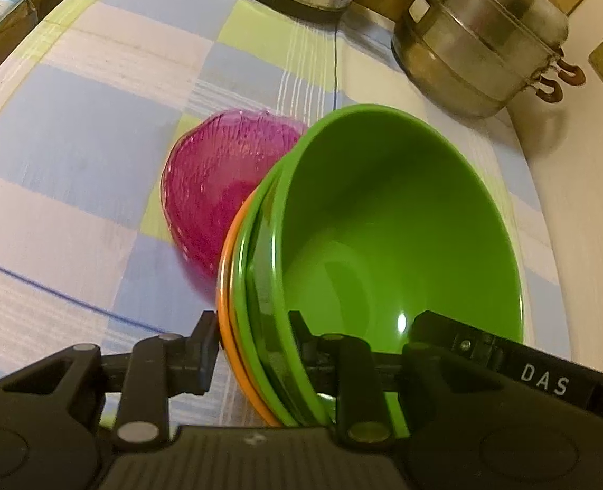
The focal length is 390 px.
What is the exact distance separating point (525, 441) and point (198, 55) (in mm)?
491

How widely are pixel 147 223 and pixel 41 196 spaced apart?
0.097 meters

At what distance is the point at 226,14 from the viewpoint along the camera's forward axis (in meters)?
0.497

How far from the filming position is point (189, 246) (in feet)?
0.900

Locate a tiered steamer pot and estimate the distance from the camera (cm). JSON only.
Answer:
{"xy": [480, 43], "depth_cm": 51.2}

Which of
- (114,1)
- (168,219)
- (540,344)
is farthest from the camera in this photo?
(540,344)

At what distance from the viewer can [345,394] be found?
7.8 cm

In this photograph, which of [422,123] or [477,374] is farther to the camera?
[422,123]

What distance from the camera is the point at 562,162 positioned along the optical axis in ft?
2.105

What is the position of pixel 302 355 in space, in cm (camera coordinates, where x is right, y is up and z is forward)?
(0.1, -3.1, 10.7)

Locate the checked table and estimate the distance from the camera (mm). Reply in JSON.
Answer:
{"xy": [64, 138], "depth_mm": 305}

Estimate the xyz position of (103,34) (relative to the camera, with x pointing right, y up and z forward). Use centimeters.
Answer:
(-23.3, 25.4, 37.9)

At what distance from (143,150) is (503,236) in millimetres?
310

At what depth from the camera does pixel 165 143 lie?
35.6 cm

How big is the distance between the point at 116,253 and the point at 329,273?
7.33 inches

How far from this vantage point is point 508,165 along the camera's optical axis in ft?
2.191

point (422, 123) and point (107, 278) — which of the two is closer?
point (422, 123)

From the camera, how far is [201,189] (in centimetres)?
32.9

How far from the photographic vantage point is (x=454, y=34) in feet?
1.723
